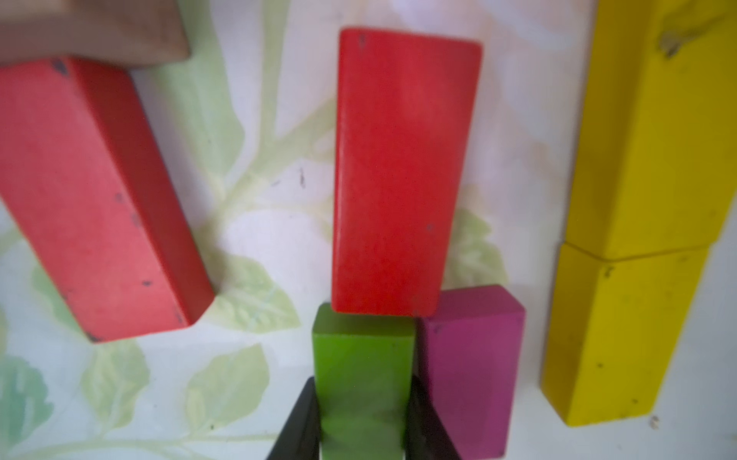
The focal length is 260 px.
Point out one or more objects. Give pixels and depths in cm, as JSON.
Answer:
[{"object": "red block", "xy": [402, 171], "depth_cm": 5.9}, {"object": "green block", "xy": [361, 347], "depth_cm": 7.4}]

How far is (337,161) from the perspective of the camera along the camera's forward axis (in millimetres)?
58

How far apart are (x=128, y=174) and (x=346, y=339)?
0.218ft

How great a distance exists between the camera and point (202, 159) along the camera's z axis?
7.1 cm

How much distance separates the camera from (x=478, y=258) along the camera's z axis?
83 mm

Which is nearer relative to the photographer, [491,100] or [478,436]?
[491,100]

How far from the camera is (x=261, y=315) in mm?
88

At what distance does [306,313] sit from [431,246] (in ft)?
0.159

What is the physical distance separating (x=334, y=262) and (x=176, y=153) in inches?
2.02

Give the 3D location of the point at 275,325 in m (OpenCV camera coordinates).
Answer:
(-0.030, 0.028, 0.089)

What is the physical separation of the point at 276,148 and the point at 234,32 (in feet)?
0.083

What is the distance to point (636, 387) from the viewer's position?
0.083m

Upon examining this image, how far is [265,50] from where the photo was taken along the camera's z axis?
0.063 meters

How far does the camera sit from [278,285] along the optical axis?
8.4cm

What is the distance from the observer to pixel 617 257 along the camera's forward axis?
0.067 meters

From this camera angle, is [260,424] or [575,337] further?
[260,424]

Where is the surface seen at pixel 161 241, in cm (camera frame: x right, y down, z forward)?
(-5.2, 0.0, 6.7)
